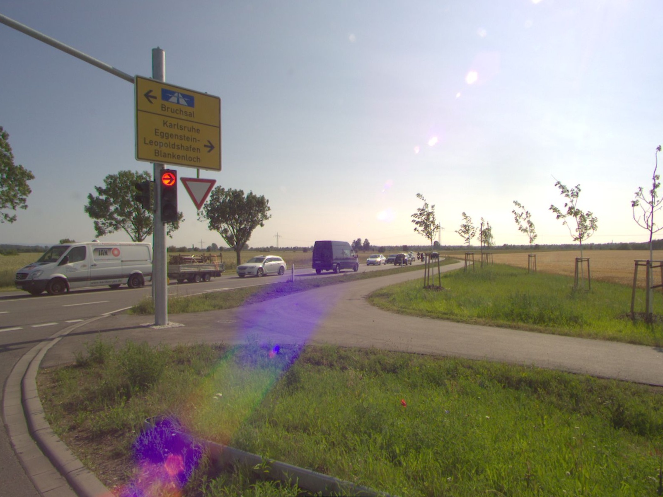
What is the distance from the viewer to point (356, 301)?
625 inches

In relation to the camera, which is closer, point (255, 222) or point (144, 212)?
point (144, 212)

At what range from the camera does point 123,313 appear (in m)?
10.9

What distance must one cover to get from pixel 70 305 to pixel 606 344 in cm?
1484

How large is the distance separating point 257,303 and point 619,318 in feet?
38.2

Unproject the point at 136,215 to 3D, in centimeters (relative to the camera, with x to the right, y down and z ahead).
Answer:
(-1925, -313, 3985)

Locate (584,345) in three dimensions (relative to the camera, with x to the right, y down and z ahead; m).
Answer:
(5.30, 1.95, 8.55)

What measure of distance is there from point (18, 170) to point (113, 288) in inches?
588

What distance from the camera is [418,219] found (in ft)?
71.8

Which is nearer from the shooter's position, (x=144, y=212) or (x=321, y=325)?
(x=321, y=325)

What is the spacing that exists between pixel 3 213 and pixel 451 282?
103 ft

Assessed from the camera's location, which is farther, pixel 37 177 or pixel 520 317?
pixel 37 177

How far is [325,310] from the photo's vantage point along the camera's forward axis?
12.9 m

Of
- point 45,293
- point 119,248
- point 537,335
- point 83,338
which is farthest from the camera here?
point 119,248

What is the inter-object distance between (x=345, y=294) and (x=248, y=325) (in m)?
9.03

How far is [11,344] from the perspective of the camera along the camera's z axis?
275 inches

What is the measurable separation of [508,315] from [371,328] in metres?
4.36

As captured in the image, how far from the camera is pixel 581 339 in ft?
30.1

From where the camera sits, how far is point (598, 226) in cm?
2165

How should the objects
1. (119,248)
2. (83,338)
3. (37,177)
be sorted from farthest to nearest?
1. (37,177)
2. (119,248)
3. (83,338)

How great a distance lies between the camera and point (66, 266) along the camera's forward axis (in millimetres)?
17625

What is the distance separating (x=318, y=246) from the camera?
32.2 meters

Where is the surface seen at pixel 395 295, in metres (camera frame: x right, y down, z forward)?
(2.74, 1.91, 17.36)
